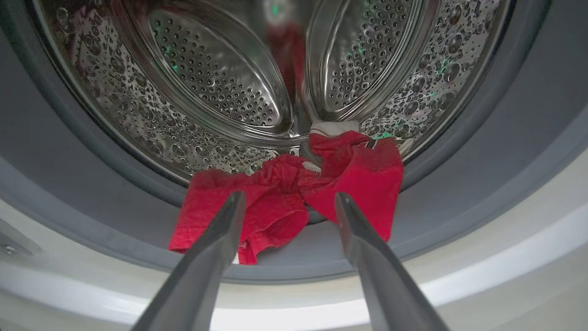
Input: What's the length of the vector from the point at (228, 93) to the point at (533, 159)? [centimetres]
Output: 45.9 centimetres
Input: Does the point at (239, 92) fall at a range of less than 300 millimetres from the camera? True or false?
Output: false
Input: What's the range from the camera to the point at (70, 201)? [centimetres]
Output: 12.9 centimetres
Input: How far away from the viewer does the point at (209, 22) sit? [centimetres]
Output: 36.4 centimetres
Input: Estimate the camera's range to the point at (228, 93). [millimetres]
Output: 454 millimetres
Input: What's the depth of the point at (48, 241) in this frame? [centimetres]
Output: 14.5 centimetres
